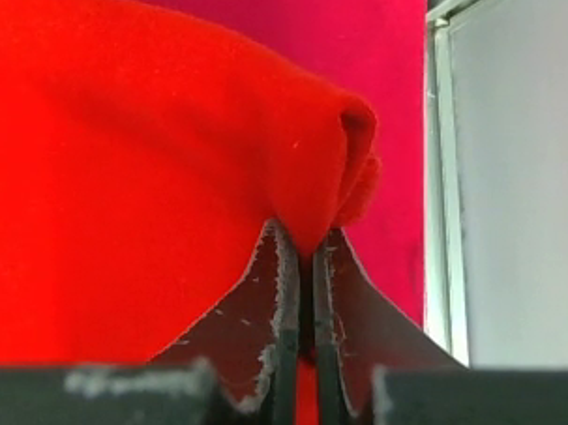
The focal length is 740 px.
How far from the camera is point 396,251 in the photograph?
0.960ft

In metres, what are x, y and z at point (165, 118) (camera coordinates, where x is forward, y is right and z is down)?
(0.178, -0.029, -0.023)

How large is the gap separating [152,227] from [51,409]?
156 millimetres

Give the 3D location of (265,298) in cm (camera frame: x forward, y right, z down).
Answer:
(10.3, -0.2, 1.2)

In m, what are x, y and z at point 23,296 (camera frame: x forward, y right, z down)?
(0.200, -0.069, 0.022)

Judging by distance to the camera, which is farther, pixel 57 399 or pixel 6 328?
pixel 6 328

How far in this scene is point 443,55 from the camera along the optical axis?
1.363ft

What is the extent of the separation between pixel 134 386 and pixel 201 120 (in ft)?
0.462

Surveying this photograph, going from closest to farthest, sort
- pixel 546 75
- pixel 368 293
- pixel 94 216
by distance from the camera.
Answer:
pixel 368 293
pixel 94 216
pixel 546 75

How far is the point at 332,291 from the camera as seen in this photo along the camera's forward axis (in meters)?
0.104

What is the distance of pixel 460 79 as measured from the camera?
40.8 cm

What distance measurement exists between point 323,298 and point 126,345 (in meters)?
0.104

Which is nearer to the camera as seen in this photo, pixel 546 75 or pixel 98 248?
pixel 98 248

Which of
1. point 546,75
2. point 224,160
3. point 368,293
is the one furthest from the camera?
point 546,75

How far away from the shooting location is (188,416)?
0.035 m

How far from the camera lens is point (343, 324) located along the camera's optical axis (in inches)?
3.65

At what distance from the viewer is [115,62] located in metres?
0.184

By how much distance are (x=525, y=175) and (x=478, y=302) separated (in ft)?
0.273

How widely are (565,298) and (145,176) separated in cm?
22.0

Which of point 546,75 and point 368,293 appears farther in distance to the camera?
point 546,75

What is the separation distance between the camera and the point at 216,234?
18.0 cm

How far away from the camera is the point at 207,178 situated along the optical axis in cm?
17.8

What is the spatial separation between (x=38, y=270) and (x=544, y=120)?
9.46 inches
